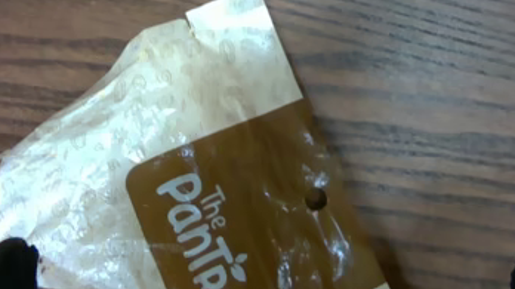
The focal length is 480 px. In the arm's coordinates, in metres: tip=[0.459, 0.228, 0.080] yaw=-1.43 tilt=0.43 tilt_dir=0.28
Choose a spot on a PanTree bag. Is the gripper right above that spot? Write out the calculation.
PanTree bag: pixel (221, 226)
Where the gripper would land: (303, 193)
Gap right in the image ≈ -0.026 m
Gap up in the image ≈ -0.010 m
Image right, in the arm's axes = (cos(yaw), sin(yaw)) = (cos(-1.43), sin(-1.43)) = (0.140, -0.990)
Image up, in the arm's axes = (-sin(yaw), cos(yaw)) = (0.990, 0.140)
Move = gap right × image right + gap up × image up = -0.026 × (0.140, -0.990) + (-0.010) × (0.990, 0.140) = (-0.014, 0.024) m
Goal = tip + move = (0.459, 0.228) + (-0.014, 0.024) = (0.445, 0.252) m
Length of the move = √((-0.014)² + 0.024²) = 0.028 m
Lined up (within 0.02 m)? 0.028 ≥ 0.02, so no
